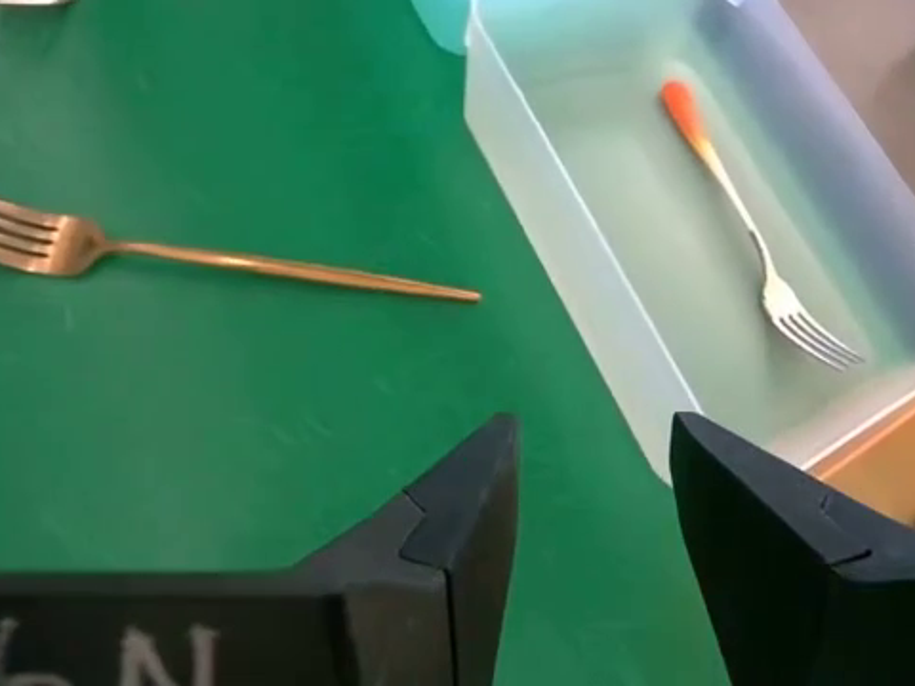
Operator: One person says the orange-handled fork near (x=790, y=315) is left of the thin all-gold fork near (x=48, y=244) in the camera view; another says right. Which word did the correct person use: right or left?
Robot: right
Operator: Which way would a fan aimed from the thin all-gold fork near (x=48, y=244) at the gold fork handle near (x=264, y=265) push the air, right or left as seen by the camera?
Robot: right
Operator: From the camera's view, which side of the orange-handled fork near (x=790, y=315) faces away from the gold fork handle near (x=264, y=265), left or right, so a sideways reach there won't hit the gold fork handle near (x=264, y=265)?
Robot: right
